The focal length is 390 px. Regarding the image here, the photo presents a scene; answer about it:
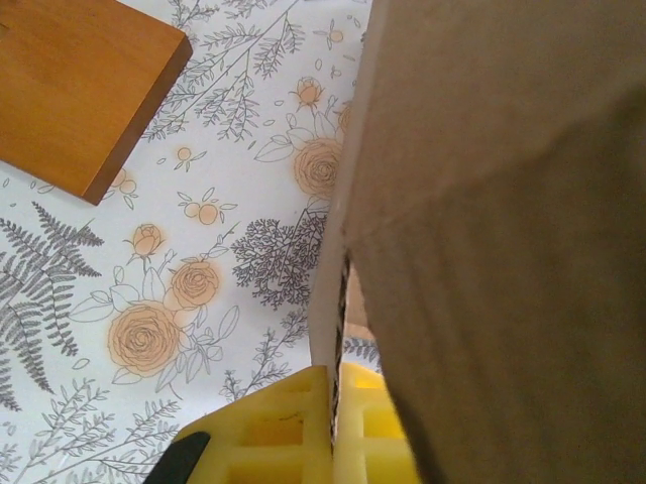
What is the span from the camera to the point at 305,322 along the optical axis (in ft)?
0.760

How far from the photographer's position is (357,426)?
67 millimetres

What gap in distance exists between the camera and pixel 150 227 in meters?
0.236

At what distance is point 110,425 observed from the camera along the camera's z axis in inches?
8.43

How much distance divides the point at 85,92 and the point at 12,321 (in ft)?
0.454

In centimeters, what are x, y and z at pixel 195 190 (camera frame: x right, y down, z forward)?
(-8.1, -3.3, 24.3)

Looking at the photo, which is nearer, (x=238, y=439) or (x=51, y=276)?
(x=238, y=439)

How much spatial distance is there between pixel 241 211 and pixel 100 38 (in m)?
0.136

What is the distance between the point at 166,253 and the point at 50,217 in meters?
0.072

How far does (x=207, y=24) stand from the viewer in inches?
10.45

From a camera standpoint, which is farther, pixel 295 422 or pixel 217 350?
pixel 217 350

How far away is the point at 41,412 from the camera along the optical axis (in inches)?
8.36

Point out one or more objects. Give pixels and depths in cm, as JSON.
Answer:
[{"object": "block", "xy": [81, 91], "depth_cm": 23.1}]

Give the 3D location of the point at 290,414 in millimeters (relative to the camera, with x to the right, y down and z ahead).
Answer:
(-7, 31, 71)

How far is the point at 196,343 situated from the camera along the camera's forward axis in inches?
8.89

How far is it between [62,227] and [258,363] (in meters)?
0.143

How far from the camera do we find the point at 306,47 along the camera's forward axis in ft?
0.879

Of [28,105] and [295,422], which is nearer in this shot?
[295,422]
